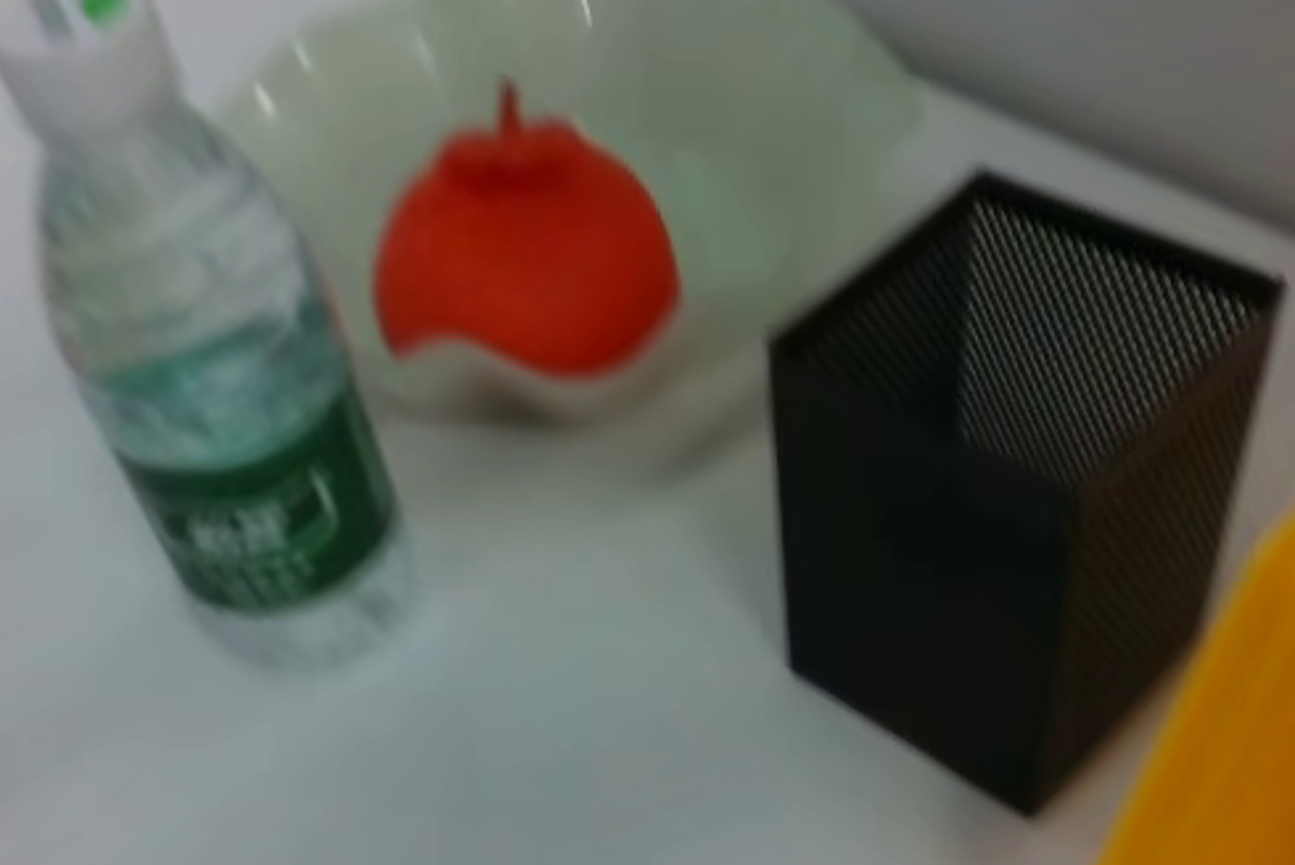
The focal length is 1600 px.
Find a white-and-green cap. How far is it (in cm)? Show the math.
Position in the image: (83, 56)
Edges: (5, 85), (161, 25)
Size in the image = √((161 − 5)² + (85 − 25)²) = 167 px
Actual size ≈ 3.1 cm
Depth = focal length × actual size ÷ size in the image = 1600 × 3.1 ÷ 167 = 29.7 cm
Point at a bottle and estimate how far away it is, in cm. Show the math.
Position in the image: (178, 276)
Edges: (72, 372), (313, 271)
Size in the image = √((313 − 72)² + (372 − 271)²) = 261 px
Actual size ≈ 5.7 cm
Depth = focal length × actual size ÷ size in the image = 1600 × 5.7 ÷ 261 = 34.9 cm
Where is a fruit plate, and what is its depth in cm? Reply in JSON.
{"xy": [741, 91], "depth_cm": 52.6}
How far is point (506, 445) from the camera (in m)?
0.469
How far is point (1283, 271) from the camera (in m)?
0.472
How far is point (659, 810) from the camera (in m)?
0.376
